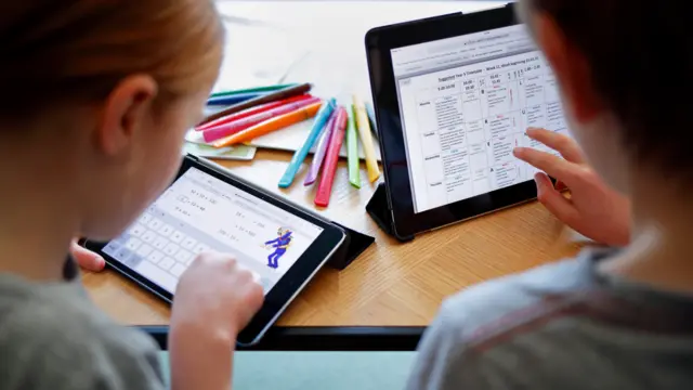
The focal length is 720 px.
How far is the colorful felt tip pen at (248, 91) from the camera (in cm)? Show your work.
Edges: (211, 93), (297, 84)
Physical size across the view ≈ 11.6 cm
Apparent size = √((297 − 211)² + (93 − 84)²) = 86 px
Depth = focal length × physical size / apparent size = 720 × 11.6 / 86 = 97.1 cm
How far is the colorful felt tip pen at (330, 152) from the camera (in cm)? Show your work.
Edges: (343, 107), (320, 208)
Physical size across the view ≈ 12.0 cm
Apparent size = √((343 − 320)² + (208 − 107)²) = 104 px
Depth = focal length × physical size / apparent size = 720 × 12.0 / 104 = 83.1 cm
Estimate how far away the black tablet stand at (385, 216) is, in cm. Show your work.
Edges: (378, 184), (409, 241)
Physical size across the view ≈ 6.9 cm
Apparent size = √((409 − 378)² + (241 − 184)²) = 65 px
Depth = focal length × physical size / apparent size = 720 × 6.9 / 65 = 76.4 cm
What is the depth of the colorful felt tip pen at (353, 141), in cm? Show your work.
Edges: (350, 105), (356, 188)
Physical size across the view ≈ 9.7 cm
Apparent size = √((356 − 350)² + (188 − 105)²) = 83 px
Depth = focal length × physical size / apparent size = 720 × 9.7 / 83 = 84.1 cm
